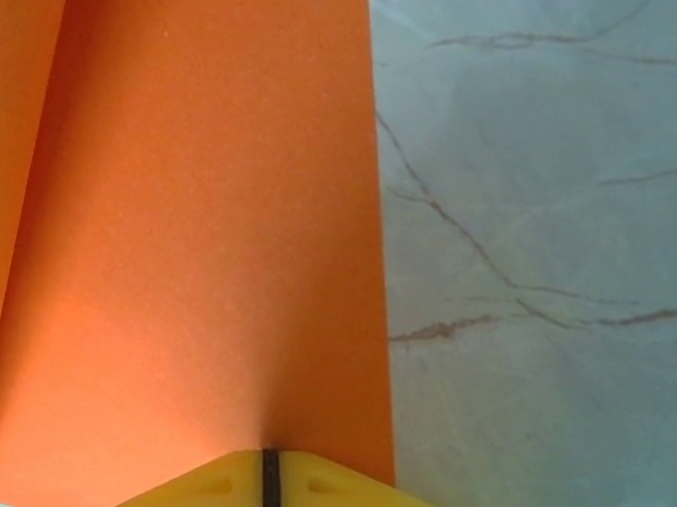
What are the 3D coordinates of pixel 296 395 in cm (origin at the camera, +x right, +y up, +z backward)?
(-0.6, -1.9, -8.3)

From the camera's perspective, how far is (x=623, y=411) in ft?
0.219

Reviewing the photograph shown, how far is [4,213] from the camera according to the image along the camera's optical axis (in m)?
0.081

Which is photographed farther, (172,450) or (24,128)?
(172,450)

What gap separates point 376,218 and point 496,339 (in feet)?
0.059

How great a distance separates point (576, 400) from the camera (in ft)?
0.224

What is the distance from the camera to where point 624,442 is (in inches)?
2.68

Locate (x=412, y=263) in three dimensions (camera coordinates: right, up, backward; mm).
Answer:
(8, -1, -68)

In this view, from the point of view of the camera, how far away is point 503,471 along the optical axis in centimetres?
7.6

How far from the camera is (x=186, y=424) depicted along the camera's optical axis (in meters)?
0.094

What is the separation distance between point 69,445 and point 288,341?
58 millimetres

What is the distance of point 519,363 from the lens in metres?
0.069

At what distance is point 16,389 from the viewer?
107 millimetres

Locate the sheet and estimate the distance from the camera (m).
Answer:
(192, 184), 0.073 m

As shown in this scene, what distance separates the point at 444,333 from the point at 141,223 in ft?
0.129

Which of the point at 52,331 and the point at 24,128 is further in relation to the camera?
the point at 52,331
